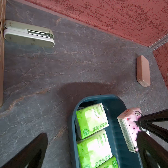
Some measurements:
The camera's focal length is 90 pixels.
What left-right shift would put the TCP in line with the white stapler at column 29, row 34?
Left by 0.152 metres.
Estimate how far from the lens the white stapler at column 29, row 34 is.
Approx. 0.227 metres.
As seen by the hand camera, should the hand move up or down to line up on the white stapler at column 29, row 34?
Up.
